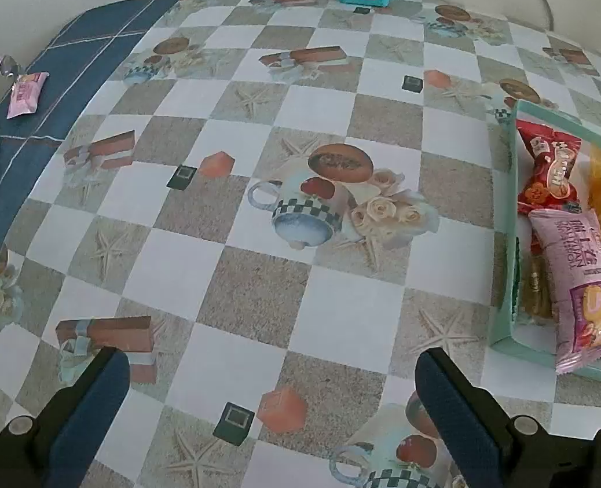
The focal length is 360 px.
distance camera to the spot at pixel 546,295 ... 0.194 metres
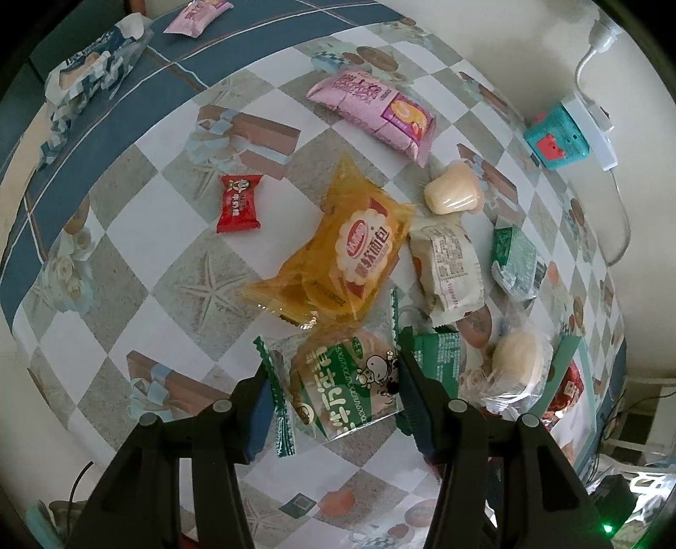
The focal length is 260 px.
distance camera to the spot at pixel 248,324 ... 0.155 metres
